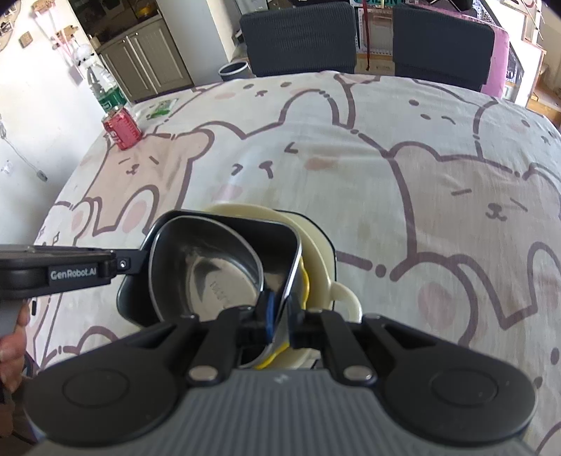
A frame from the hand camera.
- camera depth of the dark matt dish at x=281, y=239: 19 centimeters.
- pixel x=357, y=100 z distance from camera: 42 centimeters.
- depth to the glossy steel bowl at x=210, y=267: 21 centimeters.
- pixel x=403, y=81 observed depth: 44 centimeters.
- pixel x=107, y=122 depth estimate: 44 centimeters.
